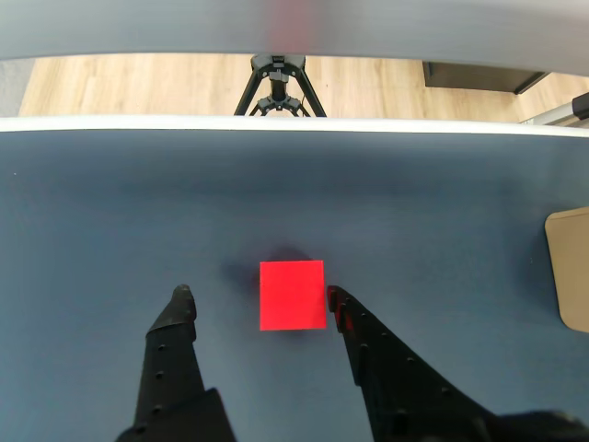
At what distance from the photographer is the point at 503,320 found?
194 millimetres

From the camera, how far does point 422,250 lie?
20.3cm

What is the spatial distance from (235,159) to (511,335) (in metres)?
0.175

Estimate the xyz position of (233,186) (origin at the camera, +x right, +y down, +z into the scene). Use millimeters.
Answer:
(-26, -11, 205)

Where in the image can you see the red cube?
(292, 294)

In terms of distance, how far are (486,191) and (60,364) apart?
0.803 feet

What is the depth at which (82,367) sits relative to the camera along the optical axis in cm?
17.5

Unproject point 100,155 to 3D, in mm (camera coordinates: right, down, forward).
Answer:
(-99, -29, 206)

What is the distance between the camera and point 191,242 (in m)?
0.196

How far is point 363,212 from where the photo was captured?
0.206 metres

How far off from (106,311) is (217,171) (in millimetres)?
89

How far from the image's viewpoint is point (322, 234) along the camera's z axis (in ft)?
0.661

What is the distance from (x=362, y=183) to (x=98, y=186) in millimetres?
136

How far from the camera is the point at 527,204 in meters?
0.213

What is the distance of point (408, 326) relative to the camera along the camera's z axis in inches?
7.54
